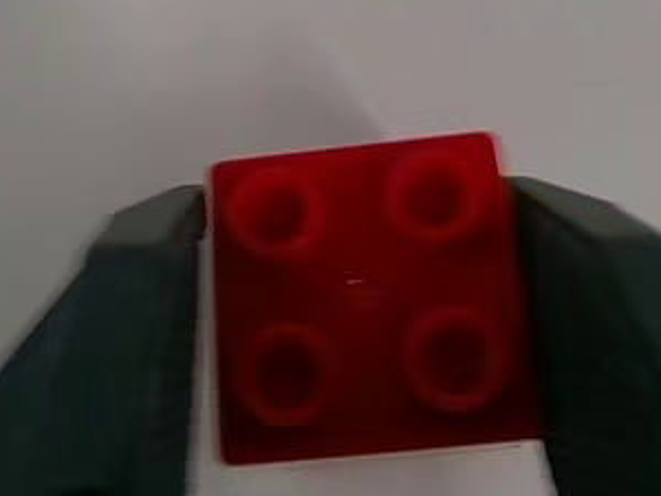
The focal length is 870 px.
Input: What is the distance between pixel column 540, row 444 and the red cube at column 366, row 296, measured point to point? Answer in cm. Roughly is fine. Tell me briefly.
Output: 2 cm
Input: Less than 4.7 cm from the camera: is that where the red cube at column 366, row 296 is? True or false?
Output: false
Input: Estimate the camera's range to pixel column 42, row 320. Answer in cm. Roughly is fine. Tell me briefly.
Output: Close to 7 cm.
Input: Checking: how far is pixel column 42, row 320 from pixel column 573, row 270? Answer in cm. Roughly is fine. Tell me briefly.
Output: 4 cm or so.
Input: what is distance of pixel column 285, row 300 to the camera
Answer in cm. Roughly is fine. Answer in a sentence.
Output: That's 9 cm.
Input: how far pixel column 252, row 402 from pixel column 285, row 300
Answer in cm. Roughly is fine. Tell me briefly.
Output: Roughly 1 cm.
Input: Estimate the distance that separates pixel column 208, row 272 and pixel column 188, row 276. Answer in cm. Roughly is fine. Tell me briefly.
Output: Straight line: 2 cm.
